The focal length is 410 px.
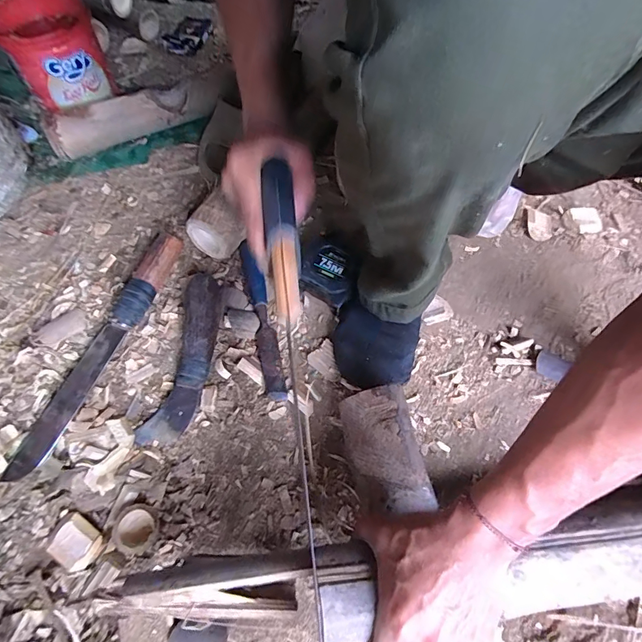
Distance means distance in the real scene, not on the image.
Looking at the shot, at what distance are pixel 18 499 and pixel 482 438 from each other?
516 millimetres

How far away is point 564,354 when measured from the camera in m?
0.508

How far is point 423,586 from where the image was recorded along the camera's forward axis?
0.898ft

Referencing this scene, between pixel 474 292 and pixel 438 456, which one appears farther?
pixel 474 292

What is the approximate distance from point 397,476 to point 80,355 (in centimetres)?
41.6

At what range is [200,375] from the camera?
0.480m

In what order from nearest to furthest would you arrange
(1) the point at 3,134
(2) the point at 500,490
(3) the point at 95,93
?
(2) the point at 500,490 < (1) the point at 3,134 < (3) the point at 95,93

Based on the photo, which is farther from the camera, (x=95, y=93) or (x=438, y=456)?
(x=95, y=93)

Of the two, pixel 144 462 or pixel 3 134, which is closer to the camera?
pixel 144 462

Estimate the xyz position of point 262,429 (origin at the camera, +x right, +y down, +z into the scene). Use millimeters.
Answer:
(-68, 126, 460)

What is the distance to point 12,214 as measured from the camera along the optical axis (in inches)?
24.29

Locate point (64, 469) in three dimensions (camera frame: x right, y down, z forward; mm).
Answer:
(-280, 162, 426)

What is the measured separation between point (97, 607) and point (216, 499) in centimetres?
14.2

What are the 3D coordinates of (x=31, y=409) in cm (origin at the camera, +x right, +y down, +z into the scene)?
(-34.7, 10.7, 47.2)

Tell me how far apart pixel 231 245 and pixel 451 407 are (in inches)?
13.69

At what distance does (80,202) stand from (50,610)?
1.808 feet

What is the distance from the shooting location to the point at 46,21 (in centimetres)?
64.4

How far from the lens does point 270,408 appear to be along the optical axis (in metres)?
0.471

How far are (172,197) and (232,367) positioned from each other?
0.319 m

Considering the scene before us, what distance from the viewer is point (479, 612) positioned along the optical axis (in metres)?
0.276

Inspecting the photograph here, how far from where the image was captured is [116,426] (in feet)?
1.478

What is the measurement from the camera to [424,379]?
1.617 feet

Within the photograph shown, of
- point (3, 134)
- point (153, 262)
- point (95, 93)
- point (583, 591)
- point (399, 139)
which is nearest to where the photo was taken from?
point (399, 139)
